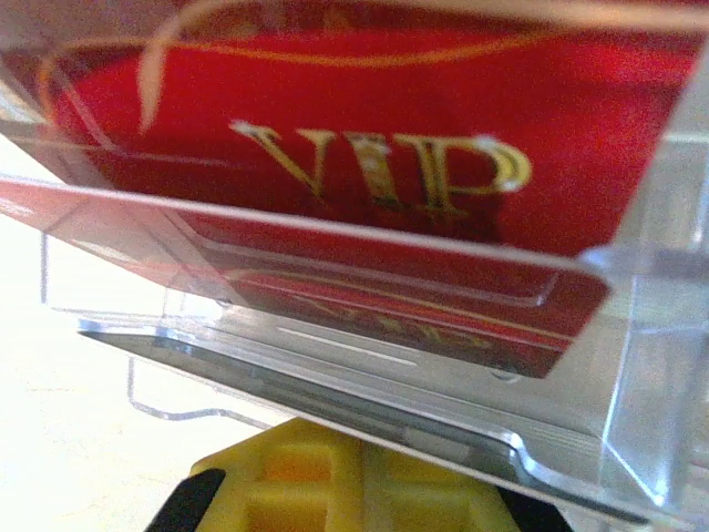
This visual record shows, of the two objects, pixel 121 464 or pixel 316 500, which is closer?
pixel 316 500

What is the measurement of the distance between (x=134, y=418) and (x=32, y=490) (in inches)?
2.53

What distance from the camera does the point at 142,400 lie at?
0.14 metres

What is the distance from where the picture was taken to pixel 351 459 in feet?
0.22

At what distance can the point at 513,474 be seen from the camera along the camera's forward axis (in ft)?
0.21

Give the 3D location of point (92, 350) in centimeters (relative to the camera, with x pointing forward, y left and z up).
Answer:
(15.0, 9.1, -3.0)

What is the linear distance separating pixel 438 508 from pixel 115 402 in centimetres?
12.8

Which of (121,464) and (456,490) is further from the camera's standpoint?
(121,464)

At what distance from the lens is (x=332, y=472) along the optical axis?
0.07 m

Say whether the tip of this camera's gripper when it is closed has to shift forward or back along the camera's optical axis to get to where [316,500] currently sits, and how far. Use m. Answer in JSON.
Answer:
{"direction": "back", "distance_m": 0.035}

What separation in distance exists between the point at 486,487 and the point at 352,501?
0.02m

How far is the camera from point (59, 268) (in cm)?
15.6

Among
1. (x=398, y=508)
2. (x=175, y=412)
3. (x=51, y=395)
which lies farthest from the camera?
(x=51, y=395)

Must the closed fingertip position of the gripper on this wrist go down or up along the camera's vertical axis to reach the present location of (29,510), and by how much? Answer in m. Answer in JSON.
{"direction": "down", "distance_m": 0.060}

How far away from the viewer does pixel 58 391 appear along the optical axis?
0.16 metres

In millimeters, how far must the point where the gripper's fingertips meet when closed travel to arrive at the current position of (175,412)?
72

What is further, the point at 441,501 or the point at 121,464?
the point at 121,464

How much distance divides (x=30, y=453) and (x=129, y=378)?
65 millimetres

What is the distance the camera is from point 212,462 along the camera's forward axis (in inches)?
2.60

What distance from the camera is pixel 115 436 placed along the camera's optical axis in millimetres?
147

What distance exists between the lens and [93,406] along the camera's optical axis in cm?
15.1

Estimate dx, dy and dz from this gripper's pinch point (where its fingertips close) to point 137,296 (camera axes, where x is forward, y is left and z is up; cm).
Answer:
(4.7, 7.1, 2.4)

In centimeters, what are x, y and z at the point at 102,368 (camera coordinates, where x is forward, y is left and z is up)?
(14.9, 8.6, -3.5)

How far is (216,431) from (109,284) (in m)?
0.06

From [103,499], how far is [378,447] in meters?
0.13

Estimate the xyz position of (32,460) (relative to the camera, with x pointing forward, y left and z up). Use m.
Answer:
(0.164, 0.122, -0.074)

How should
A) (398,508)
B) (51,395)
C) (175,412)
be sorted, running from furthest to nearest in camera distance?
1. (51,395)
2. (175,412)
3. (398,508)
